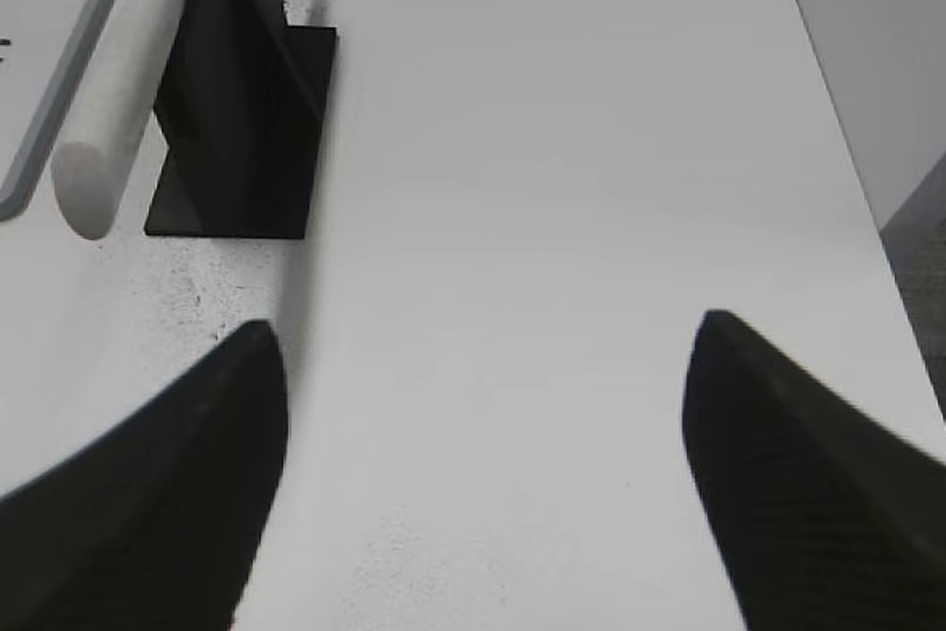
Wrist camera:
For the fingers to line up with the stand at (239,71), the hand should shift 0.114 metres to the left.
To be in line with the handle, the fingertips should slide 0.115 metres to the left.
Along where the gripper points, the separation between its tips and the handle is 0.151 metres.
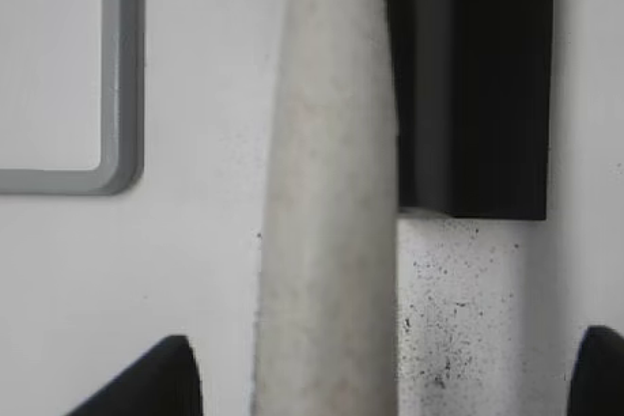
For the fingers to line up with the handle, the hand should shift 0.008 metres to the left.
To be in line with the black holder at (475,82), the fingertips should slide 0.030 metres to the right.
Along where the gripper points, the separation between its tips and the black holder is 0.115 metres.
